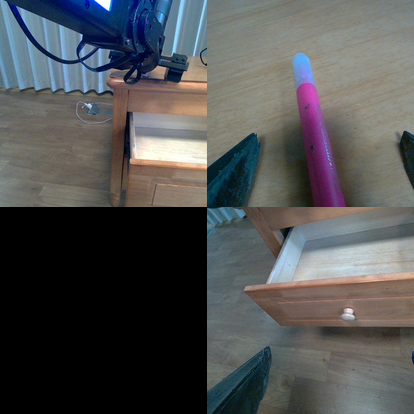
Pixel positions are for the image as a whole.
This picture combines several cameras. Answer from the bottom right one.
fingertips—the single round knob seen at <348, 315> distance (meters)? 0.208 meters
